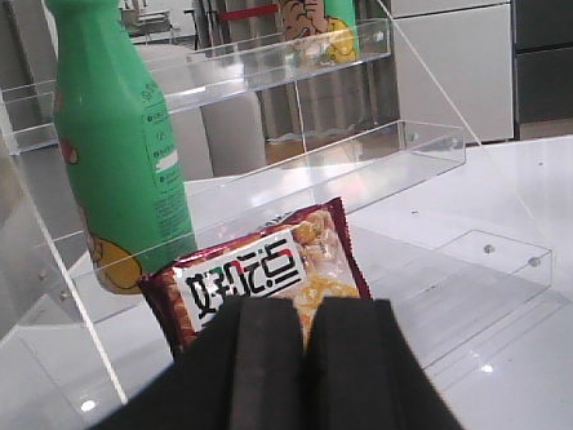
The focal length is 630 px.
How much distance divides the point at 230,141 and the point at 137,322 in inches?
44.93

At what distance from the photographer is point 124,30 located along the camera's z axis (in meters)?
0.370

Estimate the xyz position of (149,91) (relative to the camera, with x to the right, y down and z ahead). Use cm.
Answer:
(-8.0, -7.2, 37.2)

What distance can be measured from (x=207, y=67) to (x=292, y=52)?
0.279 ft

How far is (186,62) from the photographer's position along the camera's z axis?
1.456ft

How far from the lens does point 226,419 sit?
3.21 inches

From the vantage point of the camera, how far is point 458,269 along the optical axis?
57.1cm

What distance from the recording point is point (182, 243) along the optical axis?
394mm

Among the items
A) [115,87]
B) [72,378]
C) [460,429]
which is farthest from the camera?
[72,378]

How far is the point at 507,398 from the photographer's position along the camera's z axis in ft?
1.316

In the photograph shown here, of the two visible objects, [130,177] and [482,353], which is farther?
[482,353]

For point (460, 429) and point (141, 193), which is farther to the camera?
point (141, 193)

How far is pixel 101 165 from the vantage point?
36.6cm

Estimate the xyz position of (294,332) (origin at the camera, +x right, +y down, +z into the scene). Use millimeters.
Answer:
(1, 19, 104)

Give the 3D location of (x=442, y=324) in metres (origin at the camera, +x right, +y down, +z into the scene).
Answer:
(0.121, 0.085, 0.492)

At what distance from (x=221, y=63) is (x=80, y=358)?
10.62 inches

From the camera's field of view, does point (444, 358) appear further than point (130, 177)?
Yes

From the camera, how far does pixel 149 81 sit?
0.375 meters

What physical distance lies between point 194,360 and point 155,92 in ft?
1.006

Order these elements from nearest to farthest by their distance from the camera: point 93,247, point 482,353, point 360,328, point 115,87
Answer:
point 360,328 → point 115,87 → point 93,247 → point 482,353

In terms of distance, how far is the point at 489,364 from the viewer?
43.6 centimetres

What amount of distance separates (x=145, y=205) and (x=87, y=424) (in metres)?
0.176

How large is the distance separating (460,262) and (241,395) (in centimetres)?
52.6
